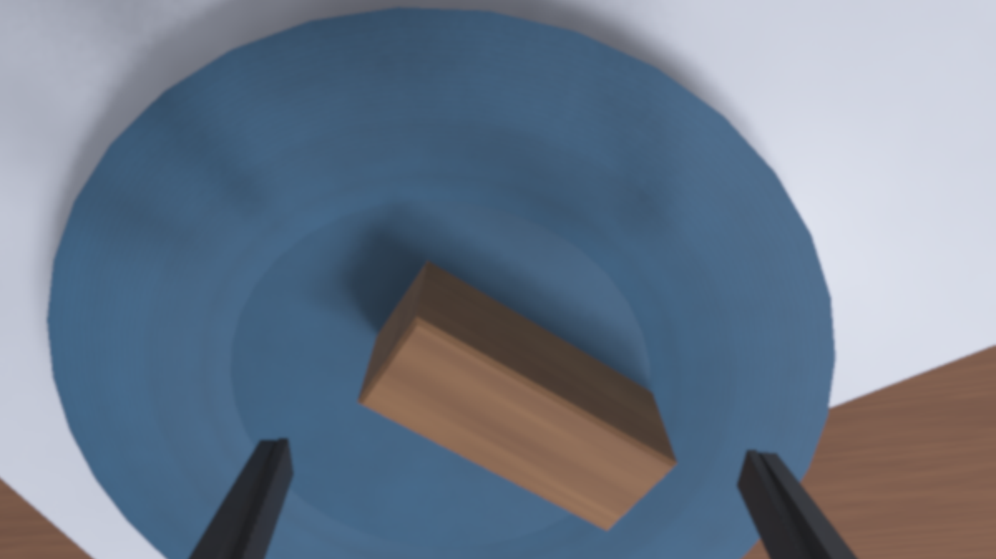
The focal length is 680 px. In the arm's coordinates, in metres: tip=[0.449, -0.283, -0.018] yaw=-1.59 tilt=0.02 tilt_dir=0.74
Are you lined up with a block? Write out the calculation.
Block: pixel (517, 400)
Spot straight below the gripper: (511, 378)
Error right in the picture ≈ 0.002 m
Error up in the picture ≈ -0.007 m
Picture right, in the arm's axes = (cos(yaw), sin(yaw)) = (cos(-1.59), sin(-1.59)) = (-0.019, -1.000)
Picture up, in the arm's axes = (-sin(yaw), cos(yaw)) = (1.000, -0.019)
Move = error right · picture right + error up · picture up = 0.002 · (-0.019, -1.000) + (-0.007) · (1.000, -0.019) = (-0.007, -0.002) m
New position = tip + move = (0.449, -0.283) + (-0.007, -0.002) = (0.442, -0.285) m
Distance to move = √((-0.007)² + (-0.002)²) = 0.007 m
Lined up (within 0.02 m)? 0.007 < 0.02, so yes
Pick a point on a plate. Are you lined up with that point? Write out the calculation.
Plate: pixel (316, 244)
Spot straight below the gripper: (511, 378)
Error right in the picture ≈ -0.058 m
Error up in the picture ≈ 0.020 m
Picture right, in the arm's axes = (cos(yaw), sin(yaw)) = (cos(-1.59), sin(-1.59)) = (-0.019, -1.000)
Picture up, in the arm's axes = (-sin(yaw), cos(yaw)) = (1.000, -0.019)
Move = error right · picture right + error up · picture up = -0.058 · (-0.019, -1.000) + 0.020 · (1.000, -0.019) = (0.021, 0.058) m
New position = tip + move = (0.449, -0.283) + (0.021, 0.058) = (0.470, -0.225) m
Distance to move = √(0.021² + 0.058²) = 0.062 m
Lined up (within 0.02 m)? 0.062 ≥ 0.02, so no
